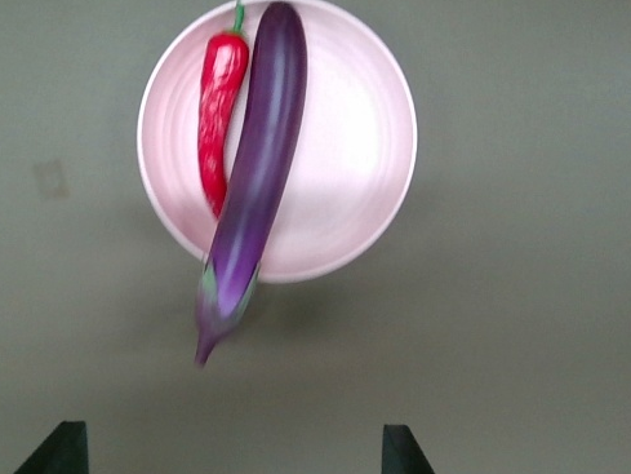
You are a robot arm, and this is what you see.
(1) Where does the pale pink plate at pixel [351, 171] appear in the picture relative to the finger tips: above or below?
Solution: In the picture, the pale pink plate at pixel [351, 171] is above the finger tips.
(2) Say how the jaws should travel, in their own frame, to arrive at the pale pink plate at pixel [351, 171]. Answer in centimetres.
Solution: The fingertips will meet the pale pink plate at pixel [351, 171] after a gripper-frame move of 7.3 centimeters to the right, 9.8 centimeters up and 22.3 centimeters forward.
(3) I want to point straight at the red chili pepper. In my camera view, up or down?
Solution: Up from the camera's view.
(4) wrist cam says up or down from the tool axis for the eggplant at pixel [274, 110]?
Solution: Head up to aim at the eggplant.
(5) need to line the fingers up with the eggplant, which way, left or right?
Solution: Right, I think.
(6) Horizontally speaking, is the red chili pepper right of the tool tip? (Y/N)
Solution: N.
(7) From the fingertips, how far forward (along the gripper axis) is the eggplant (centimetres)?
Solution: Approx. 17.6 centimeters.
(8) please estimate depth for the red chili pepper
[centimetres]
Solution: Close to 33.9 centimeters.
